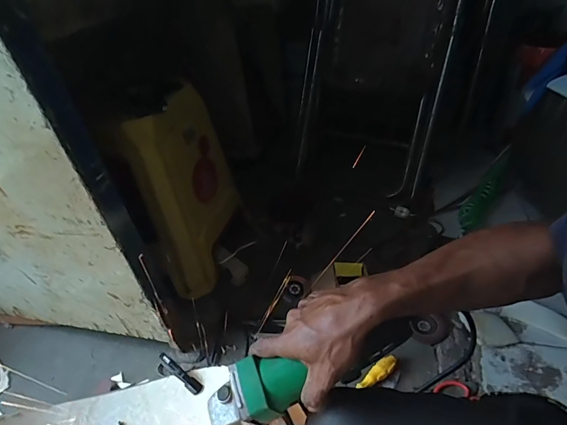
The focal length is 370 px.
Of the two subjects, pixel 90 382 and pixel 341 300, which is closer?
pixel 341 300

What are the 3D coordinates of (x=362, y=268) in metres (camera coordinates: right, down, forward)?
(0.192, 0.135, 0.894)

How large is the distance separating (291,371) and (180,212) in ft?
1.77

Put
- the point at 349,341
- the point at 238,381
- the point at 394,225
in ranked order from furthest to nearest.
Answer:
1. the point at 394,225
2. the point at 238,381
3. the point at 349,341

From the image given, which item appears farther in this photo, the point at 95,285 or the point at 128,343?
the point at 128,343

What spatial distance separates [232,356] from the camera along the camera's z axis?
838 millimetres

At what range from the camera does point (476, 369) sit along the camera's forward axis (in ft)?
2.47

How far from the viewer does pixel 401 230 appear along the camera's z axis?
1.12m

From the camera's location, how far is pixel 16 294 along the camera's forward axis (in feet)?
2.75

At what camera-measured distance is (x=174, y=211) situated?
839 millimetres

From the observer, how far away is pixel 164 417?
0.49 meters

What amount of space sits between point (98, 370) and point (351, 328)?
72.8cm

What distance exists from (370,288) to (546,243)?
0.569 ft

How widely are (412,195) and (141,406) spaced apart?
36.88 inches

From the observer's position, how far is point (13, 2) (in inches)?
16.97

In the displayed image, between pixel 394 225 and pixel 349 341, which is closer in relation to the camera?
pixel 349 341

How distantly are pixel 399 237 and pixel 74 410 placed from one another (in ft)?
2.91

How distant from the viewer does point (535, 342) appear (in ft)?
2.59

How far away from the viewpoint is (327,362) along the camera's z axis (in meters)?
0.36

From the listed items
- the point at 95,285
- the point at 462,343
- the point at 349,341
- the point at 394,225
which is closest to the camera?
the point at 349,341

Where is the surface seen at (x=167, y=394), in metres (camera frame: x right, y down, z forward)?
(-0.160, 0.252, 0.511)

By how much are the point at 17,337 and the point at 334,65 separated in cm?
113.3

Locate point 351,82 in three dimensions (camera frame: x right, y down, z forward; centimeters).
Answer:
(21.8, -41.4, 117.4)
